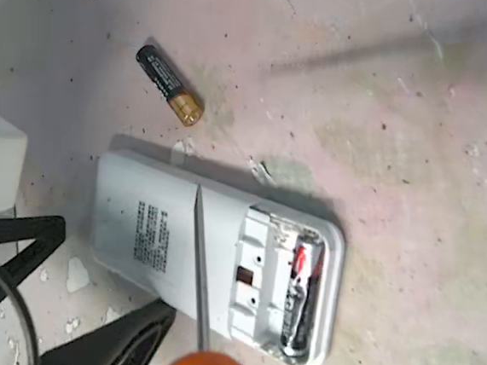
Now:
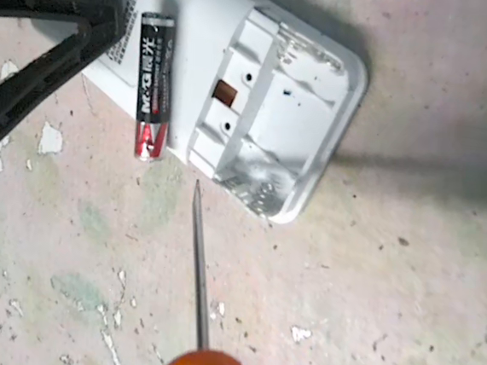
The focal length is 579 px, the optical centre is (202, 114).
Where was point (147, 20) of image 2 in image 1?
[178, 234]
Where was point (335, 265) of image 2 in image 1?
out of view
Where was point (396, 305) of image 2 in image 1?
out of view
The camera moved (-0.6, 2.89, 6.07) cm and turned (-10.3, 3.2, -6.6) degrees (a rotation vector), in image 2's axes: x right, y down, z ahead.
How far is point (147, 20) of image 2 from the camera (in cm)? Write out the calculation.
In image 1: (178, 234)
Lens distortion: small, but non-square pixels can throw off triangulation
Depth by eye ≈ 18.2 cm
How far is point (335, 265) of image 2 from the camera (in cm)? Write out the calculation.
In image 1: out of view, so can't triangulate
Depth by eye ≈ 17.0 cm
